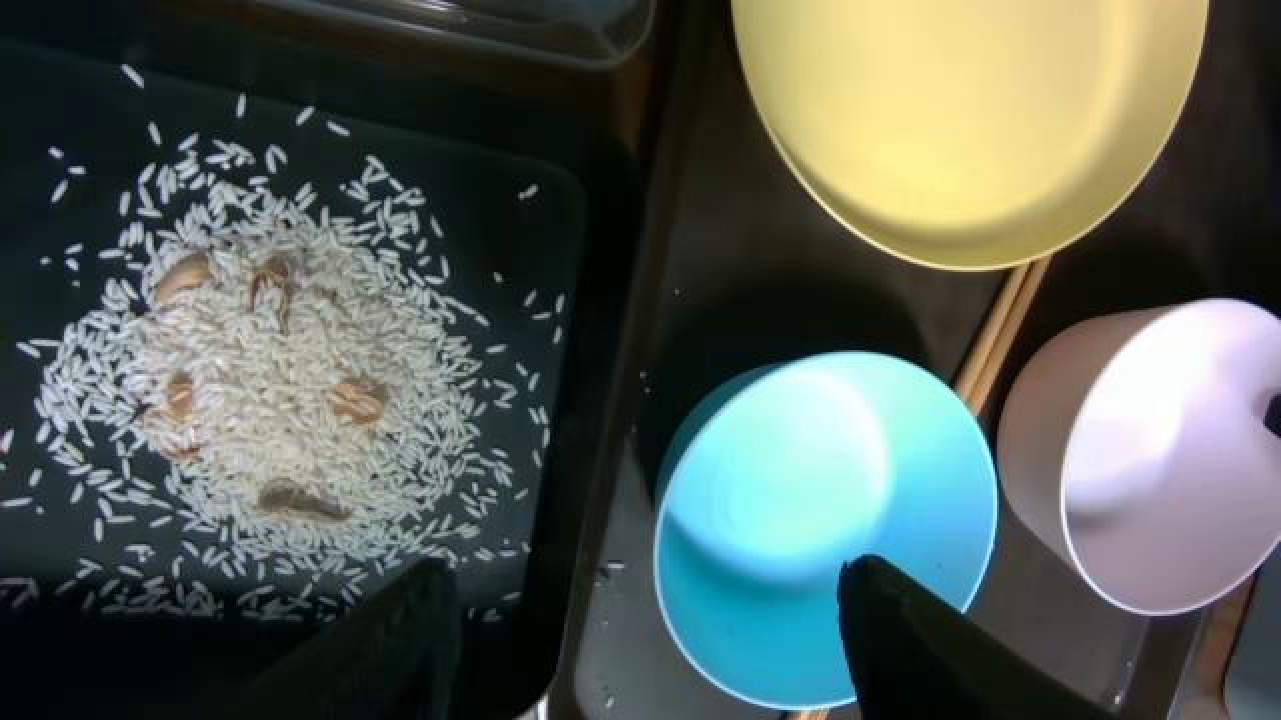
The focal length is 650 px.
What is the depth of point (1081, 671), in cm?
30.4
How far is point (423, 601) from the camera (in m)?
0.08
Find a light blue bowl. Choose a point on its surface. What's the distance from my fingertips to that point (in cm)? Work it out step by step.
Where the fingertips would meet: at (638, 591), depth ≈ 9.5 cm
Light blue bowl: at (825, 469), depth ≈ 25.1 cm
Forward = object depth − fingertip depth = 25.1 − 9.5 = 15.6 cm
Right of the fingertips ≈ 7.0 cm
Down from the fingertips ≈ 0.8 cm
Total distance = √(forward² + right² + down²) = √(15.6² + 7.0² + 0.8²) = 17.1 cm
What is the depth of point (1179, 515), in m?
0.26
